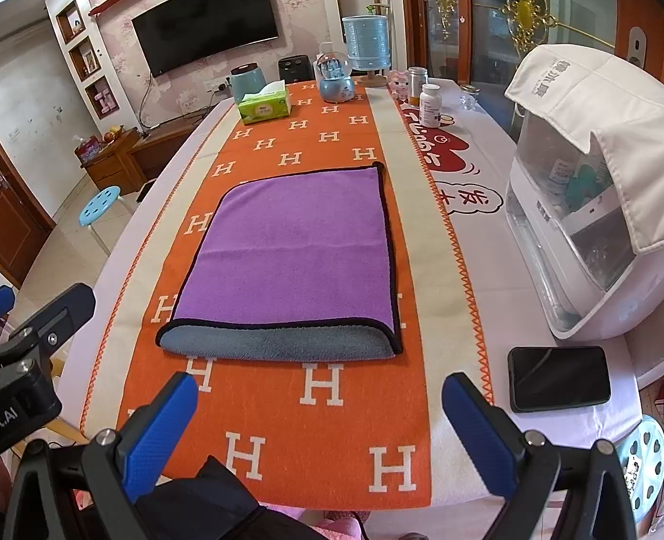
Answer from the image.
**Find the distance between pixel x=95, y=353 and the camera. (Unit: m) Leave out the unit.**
0.335

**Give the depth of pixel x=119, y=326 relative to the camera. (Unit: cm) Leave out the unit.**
36.2

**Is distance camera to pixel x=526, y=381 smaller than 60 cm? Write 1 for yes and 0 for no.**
1

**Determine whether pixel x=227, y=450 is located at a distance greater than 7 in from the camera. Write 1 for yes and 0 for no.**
1

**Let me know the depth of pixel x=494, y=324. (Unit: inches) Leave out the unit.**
12.0

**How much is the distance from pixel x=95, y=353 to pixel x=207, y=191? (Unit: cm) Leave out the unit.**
36.9

